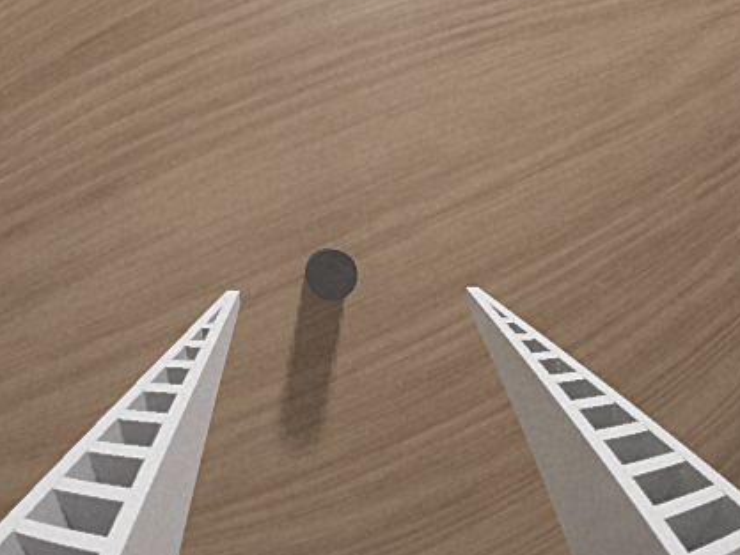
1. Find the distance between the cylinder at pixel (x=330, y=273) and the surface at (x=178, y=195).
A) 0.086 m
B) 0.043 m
A
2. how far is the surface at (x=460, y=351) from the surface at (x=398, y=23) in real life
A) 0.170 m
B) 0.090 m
A
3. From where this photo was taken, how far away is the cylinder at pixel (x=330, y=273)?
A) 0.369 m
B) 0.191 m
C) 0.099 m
B
